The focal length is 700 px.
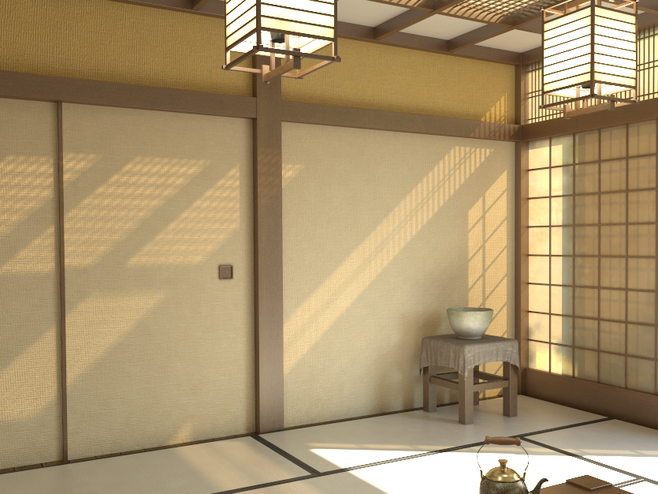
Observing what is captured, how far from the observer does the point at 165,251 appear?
4679mm

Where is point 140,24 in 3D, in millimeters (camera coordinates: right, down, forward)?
(-1227, -1450, 4596)

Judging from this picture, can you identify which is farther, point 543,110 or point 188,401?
point 543,110

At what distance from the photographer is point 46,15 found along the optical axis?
432cm

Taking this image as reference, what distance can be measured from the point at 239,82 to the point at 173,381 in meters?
2.11

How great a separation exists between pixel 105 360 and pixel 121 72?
1848mm

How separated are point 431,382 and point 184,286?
6.85 ft

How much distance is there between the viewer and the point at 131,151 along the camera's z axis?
457 cm

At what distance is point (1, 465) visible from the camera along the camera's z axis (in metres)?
4.22

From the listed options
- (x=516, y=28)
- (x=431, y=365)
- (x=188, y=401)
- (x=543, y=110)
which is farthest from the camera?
(x=543, y=110)

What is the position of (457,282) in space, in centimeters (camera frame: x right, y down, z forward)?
(108, 30, 588)

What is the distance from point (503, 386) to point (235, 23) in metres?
4.14

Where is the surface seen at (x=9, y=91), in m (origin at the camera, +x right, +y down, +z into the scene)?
(-1.88, -0.91, 4.15)

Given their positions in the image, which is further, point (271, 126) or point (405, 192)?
point (405, 192)

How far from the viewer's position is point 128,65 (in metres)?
4.56

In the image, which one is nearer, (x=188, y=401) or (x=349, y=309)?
(x=188, y=401)

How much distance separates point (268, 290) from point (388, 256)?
3.63ft

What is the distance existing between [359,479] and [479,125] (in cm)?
324

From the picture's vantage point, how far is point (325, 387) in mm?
5272

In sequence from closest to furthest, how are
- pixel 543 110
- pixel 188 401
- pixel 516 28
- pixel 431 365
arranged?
pixel 188 401 < pixel 516 28 < pixel 431 365 < pixel 543 110

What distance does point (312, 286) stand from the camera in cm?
521

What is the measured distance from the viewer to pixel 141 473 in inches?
161

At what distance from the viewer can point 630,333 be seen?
526cm
